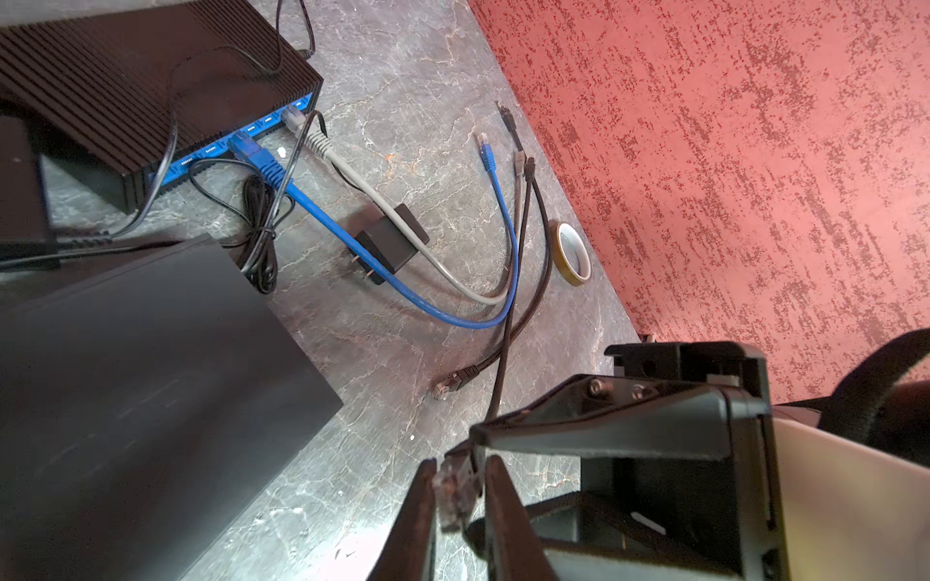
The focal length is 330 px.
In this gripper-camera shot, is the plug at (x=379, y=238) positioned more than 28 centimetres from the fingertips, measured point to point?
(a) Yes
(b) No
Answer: (b) No
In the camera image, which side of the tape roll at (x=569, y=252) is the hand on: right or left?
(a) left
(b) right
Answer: (a) left
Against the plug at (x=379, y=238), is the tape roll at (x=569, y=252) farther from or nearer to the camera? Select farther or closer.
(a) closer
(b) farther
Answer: (b) farther
